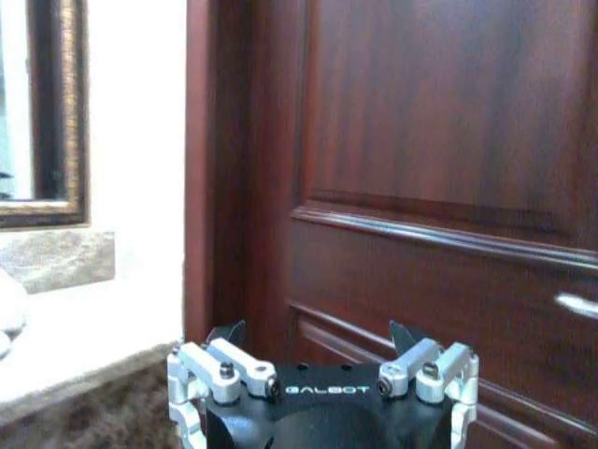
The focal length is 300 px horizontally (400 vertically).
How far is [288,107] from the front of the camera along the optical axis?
1.845 ft

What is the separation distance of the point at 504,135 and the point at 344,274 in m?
0.261

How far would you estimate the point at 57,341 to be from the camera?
575 millimetres

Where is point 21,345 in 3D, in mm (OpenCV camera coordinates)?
(-517, 160, 554)

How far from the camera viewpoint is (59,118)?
73.8 centimetres

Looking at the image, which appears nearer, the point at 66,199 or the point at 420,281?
the point at 420,281

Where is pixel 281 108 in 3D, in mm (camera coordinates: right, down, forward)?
(-42, -169, 571)

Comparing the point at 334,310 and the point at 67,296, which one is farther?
the point at 67,296

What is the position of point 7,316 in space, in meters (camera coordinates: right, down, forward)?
(-0.571, 0.126, 0.583)

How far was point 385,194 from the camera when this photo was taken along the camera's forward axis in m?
0.452

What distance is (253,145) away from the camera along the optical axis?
619mm

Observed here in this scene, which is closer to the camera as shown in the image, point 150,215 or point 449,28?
point 449,28

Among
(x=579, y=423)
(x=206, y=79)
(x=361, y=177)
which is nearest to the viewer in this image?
(x=579, y=423)

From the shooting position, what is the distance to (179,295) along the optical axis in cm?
63.6

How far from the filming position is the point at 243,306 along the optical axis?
2.125 ft

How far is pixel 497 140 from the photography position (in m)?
0.360

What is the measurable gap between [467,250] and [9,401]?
0.661 metres

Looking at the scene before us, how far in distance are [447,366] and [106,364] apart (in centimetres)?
59.2

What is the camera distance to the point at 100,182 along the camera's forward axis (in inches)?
32.74

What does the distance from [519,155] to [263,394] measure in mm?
363

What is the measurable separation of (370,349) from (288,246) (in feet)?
0.669

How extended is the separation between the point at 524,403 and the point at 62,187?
97.4 centimetres

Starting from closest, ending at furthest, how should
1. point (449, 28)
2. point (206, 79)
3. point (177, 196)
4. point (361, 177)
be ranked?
point (449, 28) < point (361, 177) < point (206, 79) < point (177, 196)
